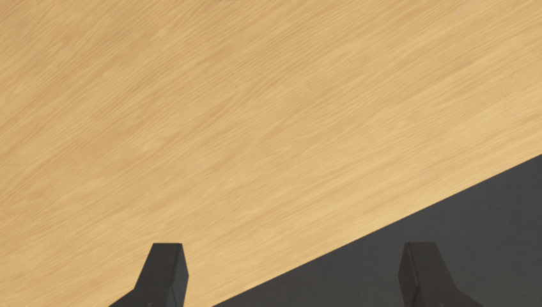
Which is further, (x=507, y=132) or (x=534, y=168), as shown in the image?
(x=534, y=168)

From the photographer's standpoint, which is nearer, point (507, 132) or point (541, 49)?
point (541, 49)

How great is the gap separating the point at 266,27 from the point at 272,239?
0.871 feet

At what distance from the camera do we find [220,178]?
524 millimetres

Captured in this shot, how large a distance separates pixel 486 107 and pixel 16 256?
569 mm

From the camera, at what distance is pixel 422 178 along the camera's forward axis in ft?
1.717

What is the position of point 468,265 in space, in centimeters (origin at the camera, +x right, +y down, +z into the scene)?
(68.4, 38.9, 167.8)

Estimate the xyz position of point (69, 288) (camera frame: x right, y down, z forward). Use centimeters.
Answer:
(-26.6, 17.8, 63.8)

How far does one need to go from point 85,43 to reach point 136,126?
94 mm

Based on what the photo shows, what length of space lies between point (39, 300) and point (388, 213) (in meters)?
0.476

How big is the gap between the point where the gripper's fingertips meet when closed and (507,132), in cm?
41.5

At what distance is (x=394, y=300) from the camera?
1.797 m

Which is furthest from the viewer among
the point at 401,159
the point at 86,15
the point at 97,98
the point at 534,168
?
the point at 534,168

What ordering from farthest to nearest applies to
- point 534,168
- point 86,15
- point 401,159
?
point 534,168
point 401,159
point 86,15

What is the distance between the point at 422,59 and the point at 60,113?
34.9 cm

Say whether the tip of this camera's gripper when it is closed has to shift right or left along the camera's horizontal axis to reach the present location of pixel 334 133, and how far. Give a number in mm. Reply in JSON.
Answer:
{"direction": "right", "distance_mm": 58}

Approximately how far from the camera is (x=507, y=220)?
1547 millimetres

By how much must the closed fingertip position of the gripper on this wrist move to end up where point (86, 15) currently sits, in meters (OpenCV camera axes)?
(-0.165, -0.151, 0.268)

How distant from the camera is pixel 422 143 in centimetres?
49.5

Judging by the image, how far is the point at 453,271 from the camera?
1.697m

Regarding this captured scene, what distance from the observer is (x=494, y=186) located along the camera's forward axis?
1.462 meters

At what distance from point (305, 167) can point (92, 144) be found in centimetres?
22.3

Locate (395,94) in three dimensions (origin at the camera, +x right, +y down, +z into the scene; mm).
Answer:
(118, -56, 461)

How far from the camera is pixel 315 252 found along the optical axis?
59.4 cm

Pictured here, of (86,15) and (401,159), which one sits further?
(401,159)

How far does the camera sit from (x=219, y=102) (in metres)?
0.467
